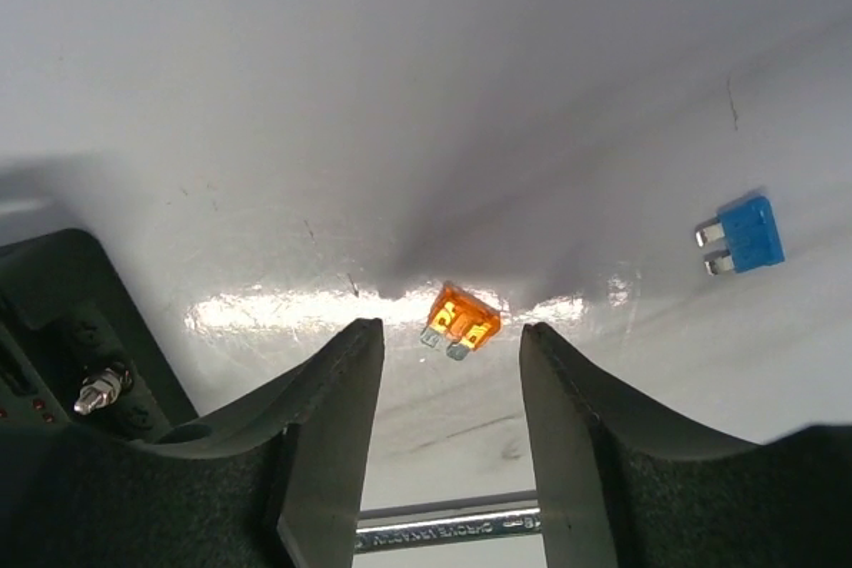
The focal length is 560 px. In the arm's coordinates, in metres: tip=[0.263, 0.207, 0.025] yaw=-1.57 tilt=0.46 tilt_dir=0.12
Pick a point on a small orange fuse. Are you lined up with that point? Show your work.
Small orange fuse: at (462, 319)
Spot straight below the gripper: (444, 311)
Error right in the picture ≈ 0.005 m
Error up in the picture ≈ -0.003 m
Picture right, in the arm's axes = (cos(yaw), sin(yaw)) = (cos(-1.57), sin(-1.57)) = (0.001, -1.000)
Picture up, in the arm's axes = (-sin(yaw), cos(yaw)) = (1.000, 0.001)
Move = error right × picture right + error up × picture up = 0.005 × (0.001, -1.000) + (-0.003) × (1.000, 0.001) = (-0.003, -0.005) m
Target = tip + move = (0.263, 0.207) + (-0.003, -0.005) = (0.260, 0.202) m
Distance to move = √((-0.003)² + (-0.005)²) = 0.006 m
Lined up (within 0.02 m)? 0.006 < 0.02, so yes
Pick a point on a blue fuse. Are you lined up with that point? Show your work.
Blue fuse: at (745, 225)
Spot straight below the gripper: (444, 311)
Error right in the picture ≈ 0.078 m
Error up in the picture ≈ 0.027 m
Picture right, in the arm's axes = (cos(yaw), sin(yaw)) = (cos(-1.57), sin(-1.57)) = (0.001, -1.000)
Picture up, in the arm's axes = (-sin(yaw), cos(yaw)) = (1.000, 0.001)
Move = error right × picture right + error up × picture up = 0.078 × (0.001, -1.000) + 0.027 × (1.000, 0.001) = (0.027, -0.078) m
Target = tip + move = (0.263, 0.207) + (0.027, -0.078) = (0.290, 0.129) m
Distance to move = √(0.027² + (-0.078)²) = 0.083 m
Lined up (within 0.02 m)? 0.083 ≥ 0.02, so no
